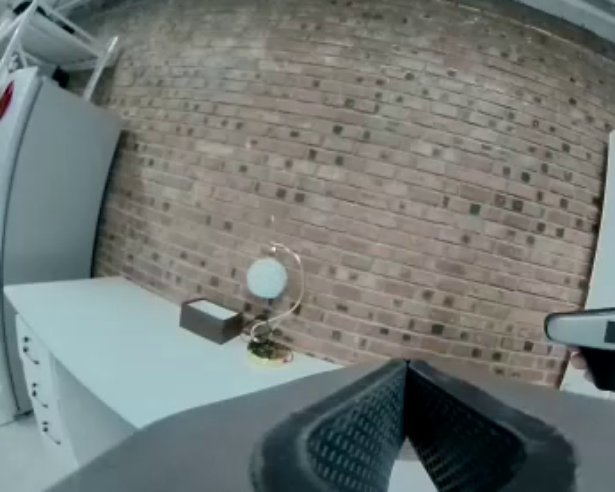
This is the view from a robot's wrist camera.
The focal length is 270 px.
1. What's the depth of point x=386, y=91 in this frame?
93.8 centimetres
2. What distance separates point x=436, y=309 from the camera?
88.1 centimetres
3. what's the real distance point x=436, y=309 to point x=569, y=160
83.0 centimetres
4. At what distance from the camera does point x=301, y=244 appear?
105.1 centimetres
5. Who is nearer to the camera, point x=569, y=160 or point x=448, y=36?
point x=569, y=160
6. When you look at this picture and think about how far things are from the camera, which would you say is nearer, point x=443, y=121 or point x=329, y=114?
point x=443, y=121
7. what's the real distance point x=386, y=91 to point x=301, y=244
69.4 centimetres
